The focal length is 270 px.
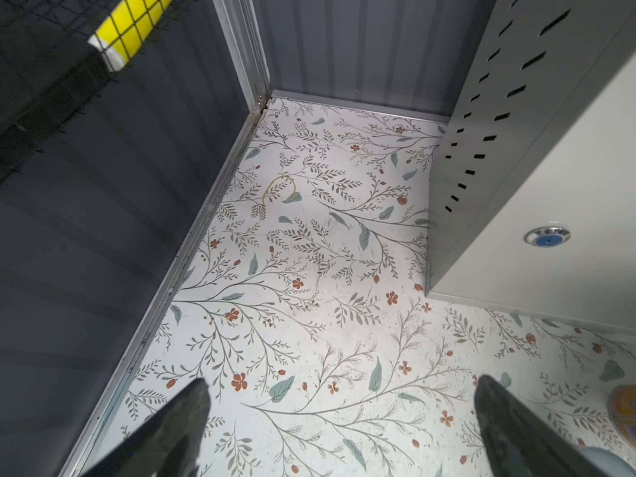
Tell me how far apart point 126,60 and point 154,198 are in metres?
0.27

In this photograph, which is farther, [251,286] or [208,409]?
[251,286]

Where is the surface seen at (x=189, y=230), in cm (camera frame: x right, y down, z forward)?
(-21.4, -1.3, 47.0)

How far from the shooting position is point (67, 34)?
0.14 m

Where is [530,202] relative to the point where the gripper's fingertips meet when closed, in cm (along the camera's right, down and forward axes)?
(12.9, -7.3, 6.7)

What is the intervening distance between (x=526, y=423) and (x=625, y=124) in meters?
0.13

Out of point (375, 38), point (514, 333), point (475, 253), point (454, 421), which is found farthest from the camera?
point (375, 38)

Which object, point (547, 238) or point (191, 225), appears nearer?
point (547, 238)

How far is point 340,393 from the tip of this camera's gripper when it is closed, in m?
0.24

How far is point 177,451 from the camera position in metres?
0.08

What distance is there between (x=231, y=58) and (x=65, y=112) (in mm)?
450

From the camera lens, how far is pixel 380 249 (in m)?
0.38

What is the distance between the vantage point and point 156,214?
0.40m

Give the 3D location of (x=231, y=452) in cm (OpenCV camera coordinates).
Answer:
(-9.1, 21.2, 29.2)

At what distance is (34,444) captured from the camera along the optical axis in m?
0.30

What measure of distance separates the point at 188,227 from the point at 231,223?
3.89 inches

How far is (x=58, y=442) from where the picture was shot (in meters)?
0.33

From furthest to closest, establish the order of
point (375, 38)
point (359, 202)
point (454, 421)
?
point (375, 38) > point (359, 202) > point (454, 421)

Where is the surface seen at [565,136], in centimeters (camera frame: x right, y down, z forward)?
(12.0, -4.6, 12.0)

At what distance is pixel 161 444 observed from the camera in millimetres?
74

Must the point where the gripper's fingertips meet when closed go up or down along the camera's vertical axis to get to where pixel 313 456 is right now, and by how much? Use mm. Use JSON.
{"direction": "down", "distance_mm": 163}

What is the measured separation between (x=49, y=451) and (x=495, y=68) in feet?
1.89

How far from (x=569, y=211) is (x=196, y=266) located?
408 mm

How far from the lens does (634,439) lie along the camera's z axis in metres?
0.24

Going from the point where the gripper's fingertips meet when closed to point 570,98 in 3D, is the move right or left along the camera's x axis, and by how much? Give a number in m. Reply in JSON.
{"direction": "right", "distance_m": 0.113}

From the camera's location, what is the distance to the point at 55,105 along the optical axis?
0.430 feet

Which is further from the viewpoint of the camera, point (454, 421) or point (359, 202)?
point (359, 202)
